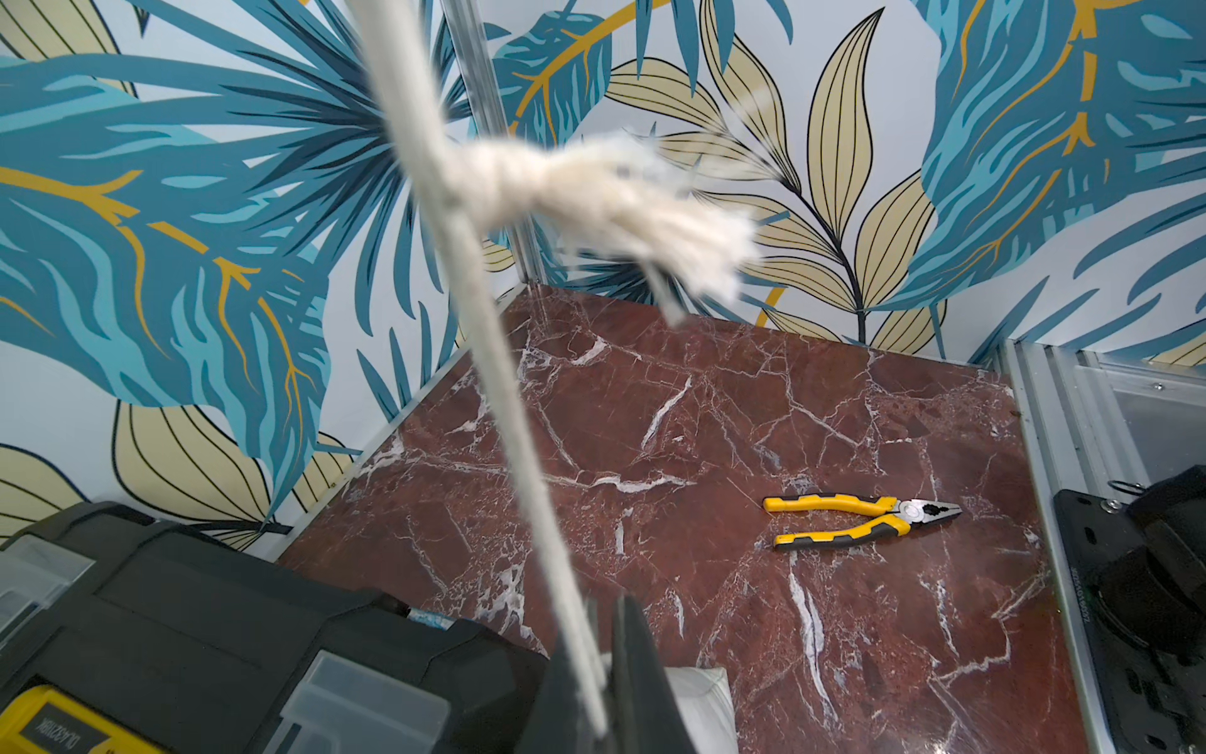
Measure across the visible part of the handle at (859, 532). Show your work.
Physical span ~ 12.5 cm
Opposite edges: (775, 548), (907, 523)
Span in pixels = sqrt((907 - 775)**2 + (548 - 523)**2) = 134 px
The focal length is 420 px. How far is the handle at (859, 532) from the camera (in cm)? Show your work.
Distance from the camera = focal length * physical span / span in pixels = 420 * 12.5 / 134 = 39.2 cm
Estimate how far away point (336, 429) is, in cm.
54.3
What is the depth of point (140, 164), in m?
0.34
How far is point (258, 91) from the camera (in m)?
0.40
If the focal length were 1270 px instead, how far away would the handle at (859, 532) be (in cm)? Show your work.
Distance from the camera = focal length * physical span / span in pixels = 1270 * 12.5 / 134 = 118.5 cm
